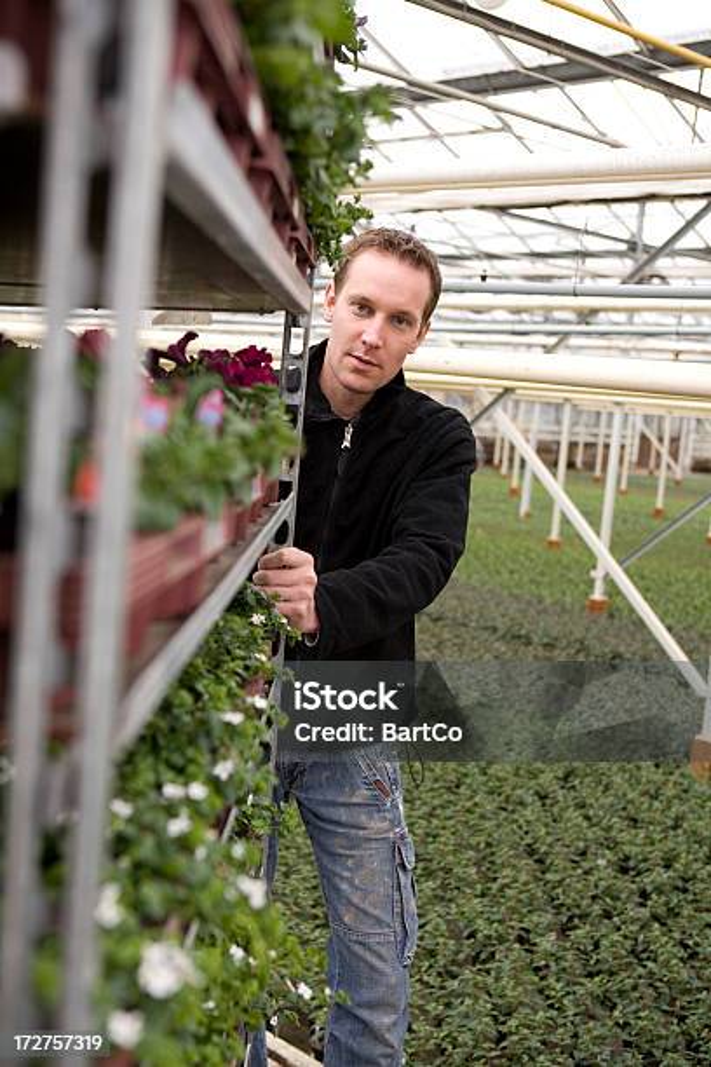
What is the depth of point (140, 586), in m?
0.834
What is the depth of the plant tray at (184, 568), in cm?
100.5
